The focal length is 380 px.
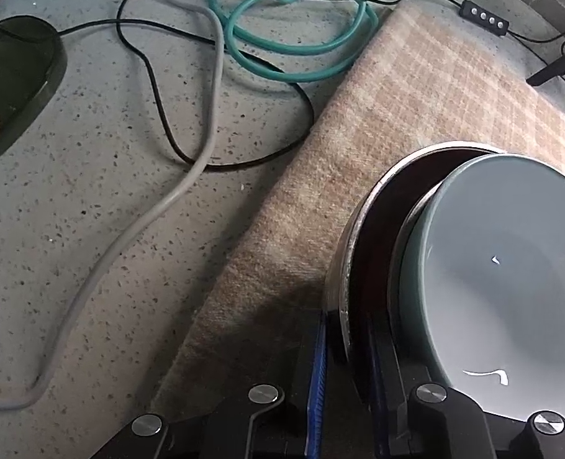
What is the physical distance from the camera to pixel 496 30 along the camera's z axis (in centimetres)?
37.0

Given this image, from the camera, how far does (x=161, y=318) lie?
19.6 centimetres

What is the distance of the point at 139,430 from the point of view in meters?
0.07

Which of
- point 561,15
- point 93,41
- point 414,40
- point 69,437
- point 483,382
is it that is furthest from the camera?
point 561,15

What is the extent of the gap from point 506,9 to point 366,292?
1.514 feet

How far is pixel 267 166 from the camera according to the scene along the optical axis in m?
0.24

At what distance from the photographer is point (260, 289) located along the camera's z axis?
18.1 centimetres

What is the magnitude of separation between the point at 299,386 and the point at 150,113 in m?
0.21

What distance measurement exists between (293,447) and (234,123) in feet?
0.70

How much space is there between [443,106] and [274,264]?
0.18 metres

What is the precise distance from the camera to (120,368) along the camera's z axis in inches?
7.14

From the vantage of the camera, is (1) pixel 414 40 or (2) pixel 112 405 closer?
(2) pixel 112 405

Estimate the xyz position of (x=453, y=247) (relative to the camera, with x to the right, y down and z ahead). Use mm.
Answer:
(59, 7, 123)

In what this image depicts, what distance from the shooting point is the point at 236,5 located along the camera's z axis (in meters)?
0.28

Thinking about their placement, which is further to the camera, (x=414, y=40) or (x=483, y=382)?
(x=414, y=40)

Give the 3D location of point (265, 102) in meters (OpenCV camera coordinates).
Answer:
(-0.014, -0.088, 0.256)

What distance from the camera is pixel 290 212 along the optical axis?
198 mm

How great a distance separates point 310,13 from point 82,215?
9.82 inches

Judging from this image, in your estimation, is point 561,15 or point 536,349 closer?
point 536,349

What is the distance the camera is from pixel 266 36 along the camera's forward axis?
279 millimetres

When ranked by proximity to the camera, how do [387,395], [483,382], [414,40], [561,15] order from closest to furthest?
[387,395] < [483,382] < [414,40] < [561,15]

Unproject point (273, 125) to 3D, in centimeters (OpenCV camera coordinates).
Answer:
(-0.7, -7.0, 25.1)

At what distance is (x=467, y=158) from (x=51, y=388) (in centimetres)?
23.6
